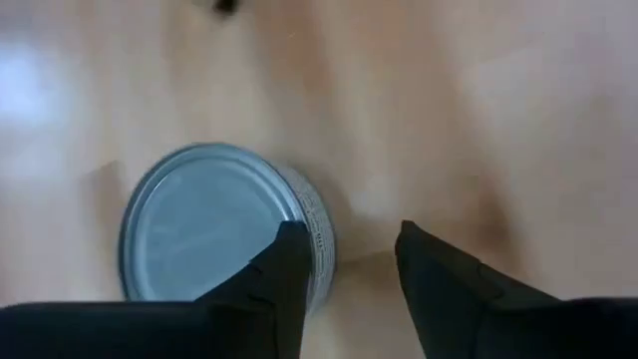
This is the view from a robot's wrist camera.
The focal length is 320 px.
> How far off is the spot at pixel 142,230 from whoever took this picture? (Unit: centimetres)
12.0 cm
> Of the two, the blue-lidded tin seen at 204,219 and the spot at pixel 56,182, which is closest to the camera?
the blue-lidded tin seen at 204,219
> Estimate the camera's range to the spot at pixel 253,75. (Unit: centimetres)
14.2 cm
> Quick one: depth of the spot at pixel 227,176? (Unit: centimetres)
11.1 cm
> Please compare the spot at pixel 188,100 and the spot at pixel 495,31 and say which is nearer to the camera.
the spot at pixel 495,31
> How far away from the viewer does the spot at pixel 97,110 sit? (Unit: centimetres)
16.9 cm
> I want to know how far the spot at pixel 495,31 is from the blue-lidded tin seen at 204,219. (Unit: centimetres)
12.3 cm
